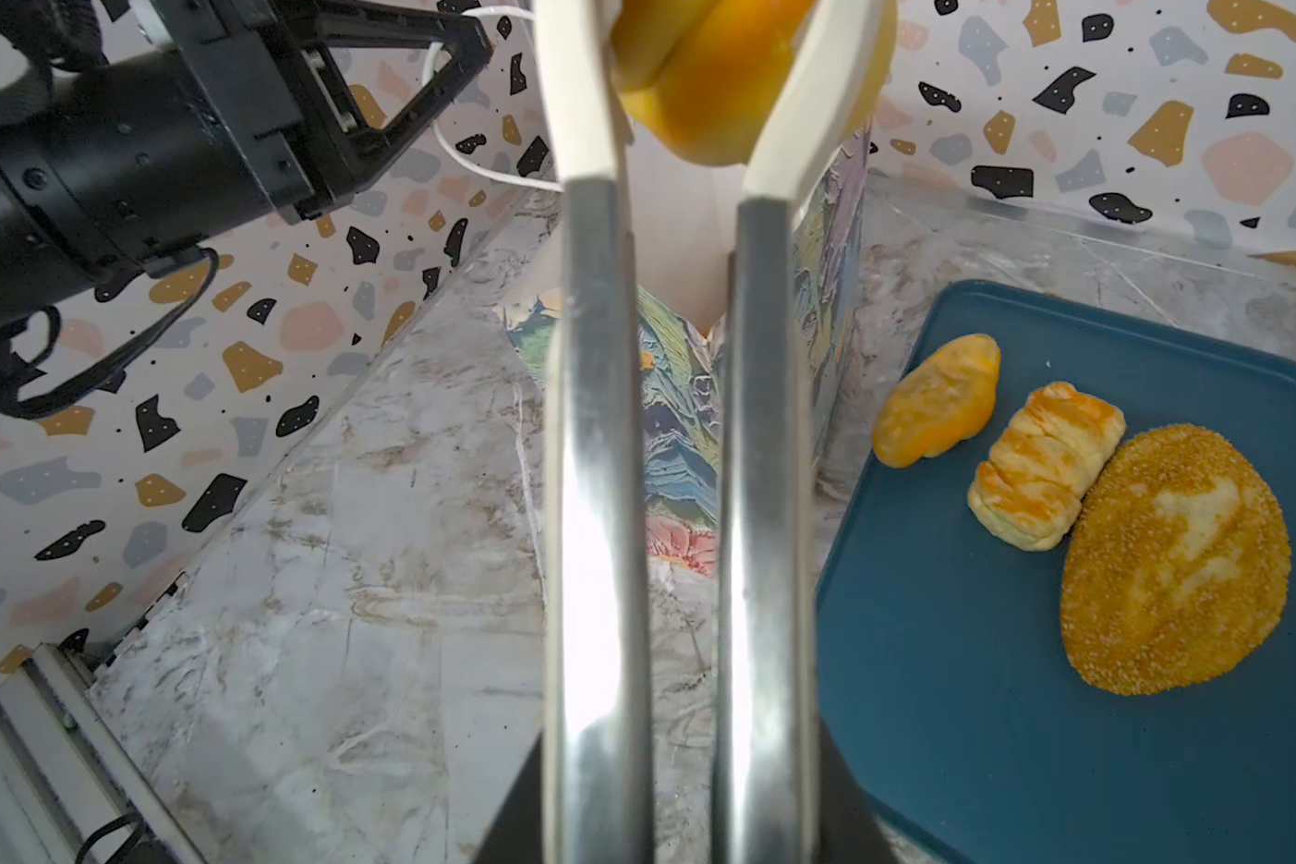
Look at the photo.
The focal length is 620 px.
**How far does the yellow-orange fake bread roll at pixel (1173, 595) lie from the point of view of this shot?
[A] 9 inches [B] 13 inches**
B

